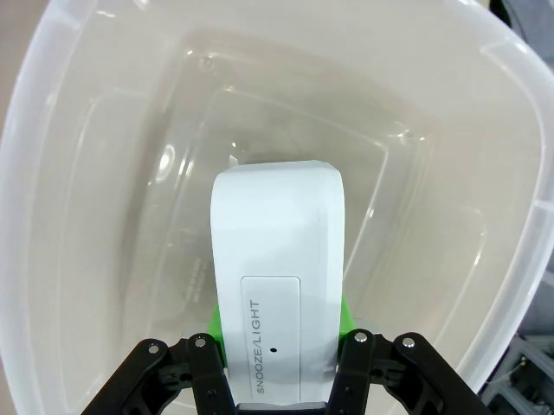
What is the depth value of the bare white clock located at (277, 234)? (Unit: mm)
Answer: 96
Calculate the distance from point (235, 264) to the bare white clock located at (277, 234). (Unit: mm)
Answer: 17
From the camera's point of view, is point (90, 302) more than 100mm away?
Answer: Yes
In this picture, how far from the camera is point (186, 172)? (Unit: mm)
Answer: 178
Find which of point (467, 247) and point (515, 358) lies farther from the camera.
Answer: point (515, 358)
